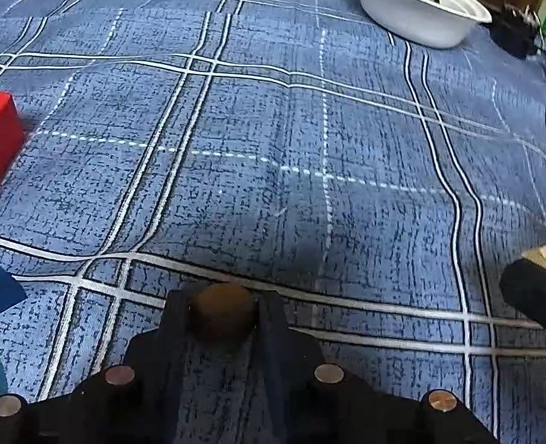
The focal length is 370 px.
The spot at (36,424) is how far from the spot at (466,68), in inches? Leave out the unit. 15
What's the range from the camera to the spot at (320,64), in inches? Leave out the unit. 10
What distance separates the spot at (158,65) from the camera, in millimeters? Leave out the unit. 215
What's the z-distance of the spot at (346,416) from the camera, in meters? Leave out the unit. 0.07
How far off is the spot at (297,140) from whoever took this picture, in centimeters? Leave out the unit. 19
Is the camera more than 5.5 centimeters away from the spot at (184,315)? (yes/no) yes
